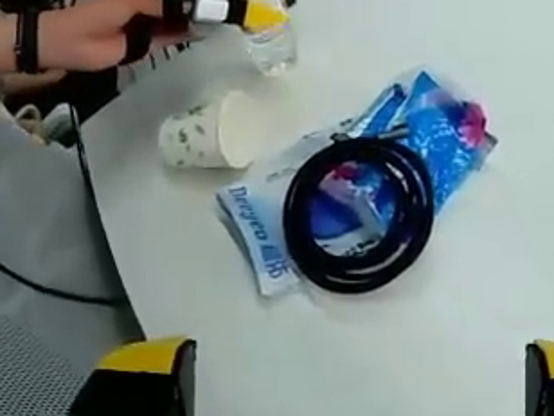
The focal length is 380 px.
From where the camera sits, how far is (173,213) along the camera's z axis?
365mm

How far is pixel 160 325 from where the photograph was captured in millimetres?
299

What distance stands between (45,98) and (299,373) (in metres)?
1.52

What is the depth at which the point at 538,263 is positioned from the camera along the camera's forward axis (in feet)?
0.72

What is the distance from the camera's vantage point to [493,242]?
9.56 inches

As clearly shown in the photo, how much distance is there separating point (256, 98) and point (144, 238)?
0.658ft

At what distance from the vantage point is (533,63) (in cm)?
32.4

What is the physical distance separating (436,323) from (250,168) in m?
0.22

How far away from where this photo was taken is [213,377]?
259 millimetres

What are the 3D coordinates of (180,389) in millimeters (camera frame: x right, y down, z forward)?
(-27, 49, 92)

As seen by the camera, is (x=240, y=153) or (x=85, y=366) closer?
(x=85, y=366)

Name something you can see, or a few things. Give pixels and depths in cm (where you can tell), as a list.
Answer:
- blue snack bag (362, 177): 26.8 cm
- black cable coil (358, 213)
- paper cup (207, 137): 32.8 cm

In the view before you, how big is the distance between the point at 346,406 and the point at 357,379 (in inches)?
0.78

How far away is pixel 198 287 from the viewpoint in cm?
30.8

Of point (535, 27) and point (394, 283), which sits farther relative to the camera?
point (535, 27)

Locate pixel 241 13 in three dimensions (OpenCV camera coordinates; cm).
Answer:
(-4.1, -18.8, 33.9)

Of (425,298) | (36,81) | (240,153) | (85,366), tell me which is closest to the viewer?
(425,298)

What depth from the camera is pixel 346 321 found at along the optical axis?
0.25 metres
